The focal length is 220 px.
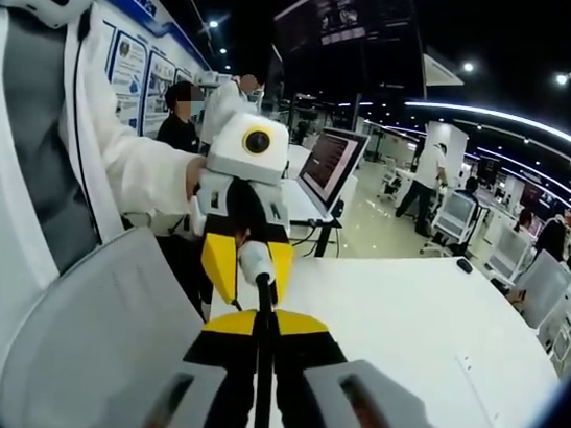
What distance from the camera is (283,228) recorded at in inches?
7.36

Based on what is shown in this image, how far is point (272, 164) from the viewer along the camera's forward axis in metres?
0.212

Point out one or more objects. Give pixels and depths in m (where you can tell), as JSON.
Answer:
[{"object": "gland", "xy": [254, 259], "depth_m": 0.137}, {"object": "black cable", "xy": [261, 370]}]

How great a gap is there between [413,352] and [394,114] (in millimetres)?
6204

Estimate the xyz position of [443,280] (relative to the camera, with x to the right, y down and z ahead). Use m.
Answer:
(0.611, 0.252, 0.660)

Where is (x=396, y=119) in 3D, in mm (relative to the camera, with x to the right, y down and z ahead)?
(3082, -2562, 5109)

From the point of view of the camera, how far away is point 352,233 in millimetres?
2769

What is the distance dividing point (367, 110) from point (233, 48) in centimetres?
388.2

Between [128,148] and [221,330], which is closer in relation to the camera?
[221,330]

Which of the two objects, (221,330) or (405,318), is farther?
(405,318)

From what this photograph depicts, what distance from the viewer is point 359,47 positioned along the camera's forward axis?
422 mm

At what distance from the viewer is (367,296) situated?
541mm

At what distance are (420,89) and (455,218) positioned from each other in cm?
255.8

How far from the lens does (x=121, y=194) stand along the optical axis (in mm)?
266

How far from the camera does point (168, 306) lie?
282 millimetres

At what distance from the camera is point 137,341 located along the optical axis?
0.645 ft

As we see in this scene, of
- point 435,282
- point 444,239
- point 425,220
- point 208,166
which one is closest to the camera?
point 208,166

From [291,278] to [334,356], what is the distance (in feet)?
1.684
